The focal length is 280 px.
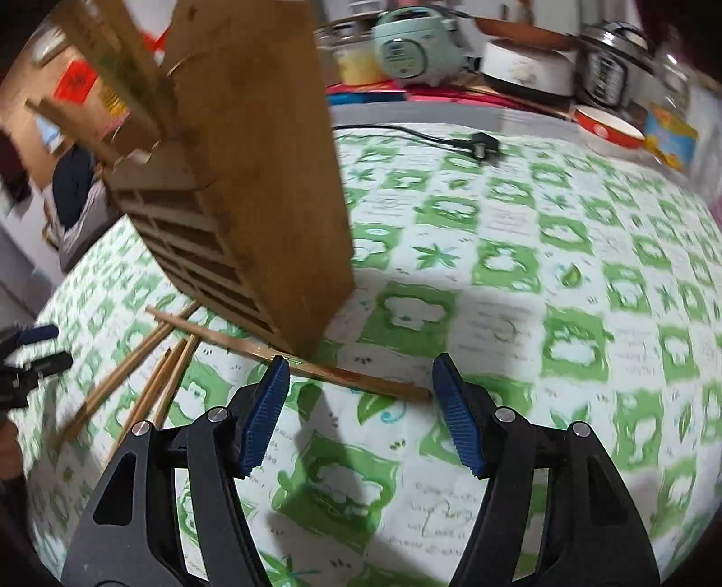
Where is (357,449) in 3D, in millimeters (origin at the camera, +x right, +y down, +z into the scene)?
(-2, 70, 106)

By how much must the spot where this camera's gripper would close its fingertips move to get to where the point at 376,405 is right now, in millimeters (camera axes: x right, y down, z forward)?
(5, 16, -10)

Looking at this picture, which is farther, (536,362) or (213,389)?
(213,389)

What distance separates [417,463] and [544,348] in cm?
8.4

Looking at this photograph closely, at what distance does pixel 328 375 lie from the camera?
131 mm

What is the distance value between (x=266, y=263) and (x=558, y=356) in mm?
142

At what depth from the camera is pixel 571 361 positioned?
109mm

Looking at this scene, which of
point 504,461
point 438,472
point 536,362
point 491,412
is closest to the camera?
point 504,461

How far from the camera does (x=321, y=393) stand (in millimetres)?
127

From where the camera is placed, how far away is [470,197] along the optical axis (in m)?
0.207

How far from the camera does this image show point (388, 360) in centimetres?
13.3

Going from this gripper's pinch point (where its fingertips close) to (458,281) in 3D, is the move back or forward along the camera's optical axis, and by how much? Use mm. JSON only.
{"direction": "forward", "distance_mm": 26}

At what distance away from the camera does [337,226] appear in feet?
0.427

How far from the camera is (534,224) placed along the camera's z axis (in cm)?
17.5

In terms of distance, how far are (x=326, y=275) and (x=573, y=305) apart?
14.2 cm

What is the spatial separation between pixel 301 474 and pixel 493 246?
17.2cm

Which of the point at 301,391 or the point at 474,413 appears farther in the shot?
the point at 301,391

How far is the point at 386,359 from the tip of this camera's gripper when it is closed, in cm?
1.2

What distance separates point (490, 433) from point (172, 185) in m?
0.125

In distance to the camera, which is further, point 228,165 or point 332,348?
point 332,348

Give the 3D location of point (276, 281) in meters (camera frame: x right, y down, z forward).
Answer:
(-0.033, -0.003, 0.104)

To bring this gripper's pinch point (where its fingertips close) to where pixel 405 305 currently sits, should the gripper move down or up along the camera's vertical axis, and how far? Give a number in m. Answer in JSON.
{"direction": "up", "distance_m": 0.027}

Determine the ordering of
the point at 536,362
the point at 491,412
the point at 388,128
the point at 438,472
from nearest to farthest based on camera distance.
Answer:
the point at 491,412
the point at 438,472
the point at 536,362
the point at 388,128

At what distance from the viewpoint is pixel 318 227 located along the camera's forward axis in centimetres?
11.7

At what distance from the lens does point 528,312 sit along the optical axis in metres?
0.133

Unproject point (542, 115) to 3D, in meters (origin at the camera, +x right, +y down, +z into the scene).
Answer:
(0.344, -0.331, 0.368)
